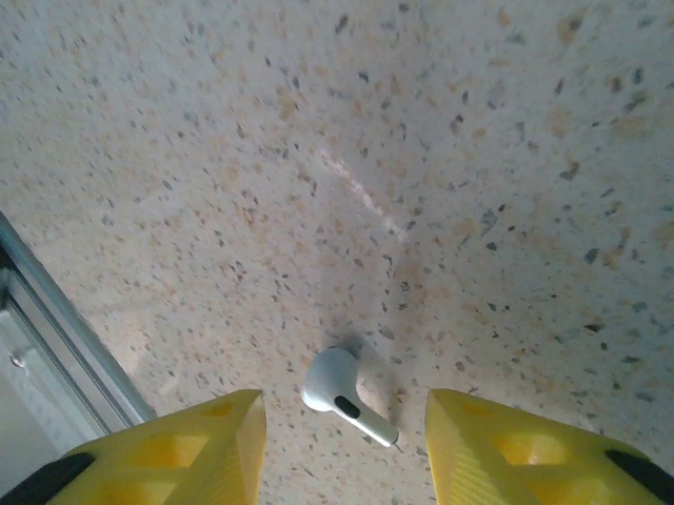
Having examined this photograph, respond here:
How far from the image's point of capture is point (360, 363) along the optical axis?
0.394 feet

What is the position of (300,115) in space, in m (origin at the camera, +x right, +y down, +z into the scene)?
(-0.010, -0.037, 0.106)

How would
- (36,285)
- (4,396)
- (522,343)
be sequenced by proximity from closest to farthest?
(522,343) → (36,285) → (4,396)

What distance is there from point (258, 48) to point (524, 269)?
8.6 cm

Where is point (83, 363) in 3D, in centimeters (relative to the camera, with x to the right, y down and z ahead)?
(-14.0, 5.9, 22.4)

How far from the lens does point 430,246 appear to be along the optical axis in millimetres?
98

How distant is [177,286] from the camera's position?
15.7 cm

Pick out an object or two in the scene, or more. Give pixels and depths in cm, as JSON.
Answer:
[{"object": "table", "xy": [474, 158], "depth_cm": 8.7}, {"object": "loose earbud", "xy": [340, 391], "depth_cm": 10.8}]

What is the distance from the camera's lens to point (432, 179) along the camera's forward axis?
9.3 cm

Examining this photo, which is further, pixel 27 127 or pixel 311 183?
pixel 27 127

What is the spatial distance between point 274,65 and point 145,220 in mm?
83

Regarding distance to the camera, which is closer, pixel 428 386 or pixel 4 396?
pixel 428 386

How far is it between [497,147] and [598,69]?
2.1 centimetres

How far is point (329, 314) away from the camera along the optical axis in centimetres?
12.1

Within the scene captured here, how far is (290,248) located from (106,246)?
0.101m

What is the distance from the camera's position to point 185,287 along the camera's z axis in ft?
0.506

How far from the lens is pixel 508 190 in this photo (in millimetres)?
85

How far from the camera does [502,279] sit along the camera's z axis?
0.300ft
